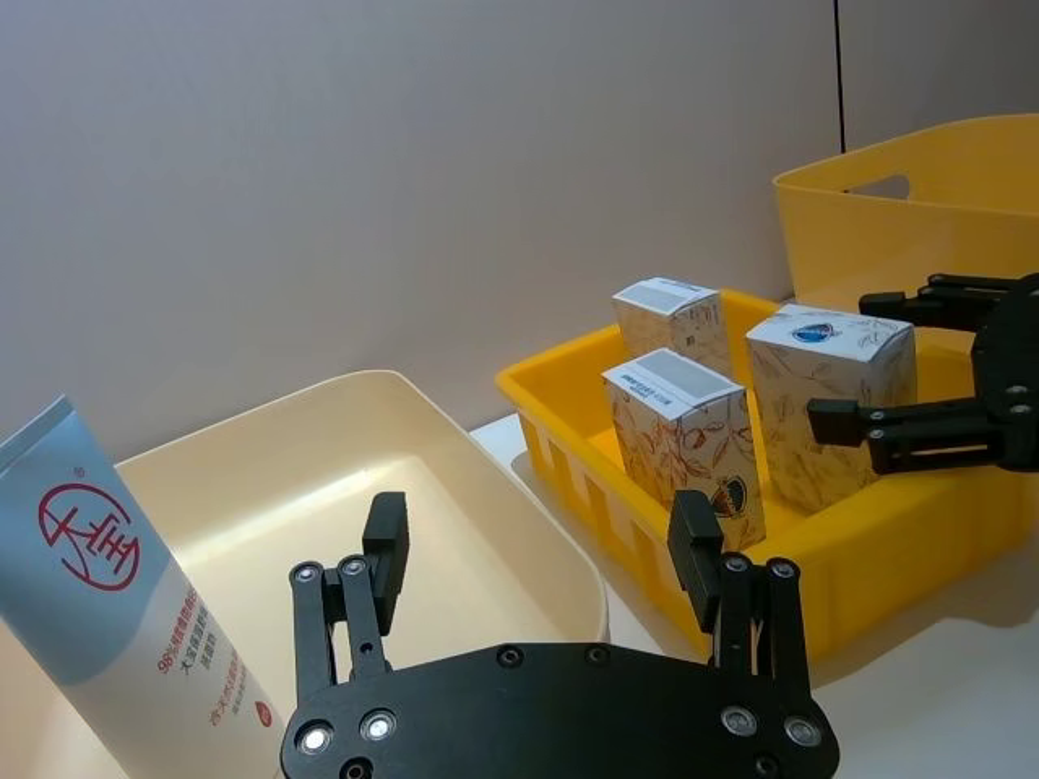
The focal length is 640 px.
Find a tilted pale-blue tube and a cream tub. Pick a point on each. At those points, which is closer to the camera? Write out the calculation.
Tilted pale-blue tube: at (98, 586), depth ≈ 19.1 cm
Cream tub: at (327, 408), depth ≈ 45.7 cm
Depths: 19.1 < 45.7
Answer: tilted pale-blue tube
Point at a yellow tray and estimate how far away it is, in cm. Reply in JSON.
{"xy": [844, 568], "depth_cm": 23.2}
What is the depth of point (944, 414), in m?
0.222
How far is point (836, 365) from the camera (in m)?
0.262
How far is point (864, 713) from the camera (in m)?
0.230
